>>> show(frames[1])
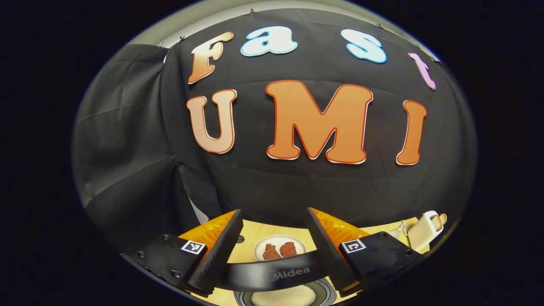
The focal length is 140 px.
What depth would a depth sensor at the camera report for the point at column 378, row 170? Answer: 39.6 centimetres.
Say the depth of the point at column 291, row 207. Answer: 57.9 centimetres.
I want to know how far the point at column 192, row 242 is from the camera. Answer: 6.4 centimetres.
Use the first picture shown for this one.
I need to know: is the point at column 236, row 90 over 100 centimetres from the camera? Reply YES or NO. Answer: NO.
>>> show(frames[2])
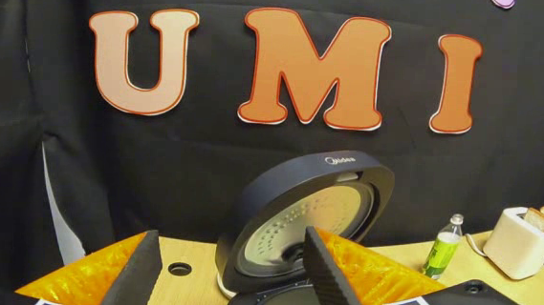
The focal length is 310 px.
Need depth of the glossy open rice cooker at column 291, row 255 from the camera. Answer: 41.9 centimetres.
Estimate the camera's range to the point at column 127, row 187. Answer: 88.3 centimetres.
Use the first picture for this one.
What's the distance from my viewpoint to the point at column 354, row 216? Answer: 48.3 centimetres.
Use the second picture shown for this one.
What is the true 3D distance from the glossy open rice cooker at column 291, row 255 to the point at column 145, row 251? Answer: 32.7 centimetres.
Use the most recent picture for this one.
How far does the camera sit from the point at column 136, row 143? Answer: 81.3 centimetres.
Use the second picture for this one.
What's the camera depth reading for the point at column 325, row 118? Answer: 75.2 centimetres.
